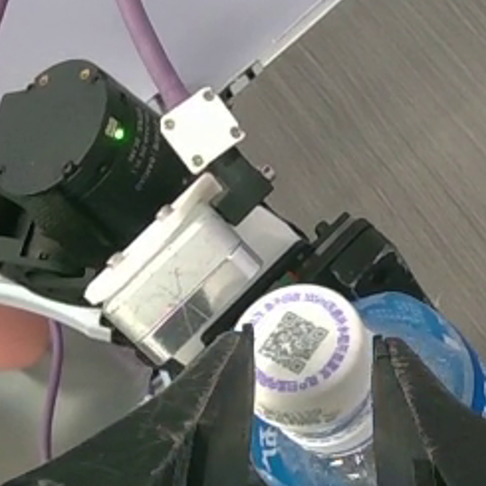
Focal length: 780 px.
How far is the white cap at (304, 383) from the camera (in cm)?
16.6
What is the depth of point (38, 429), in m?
0.723
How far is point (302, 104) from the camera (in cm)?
70.6
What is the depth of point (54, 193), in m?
0.269
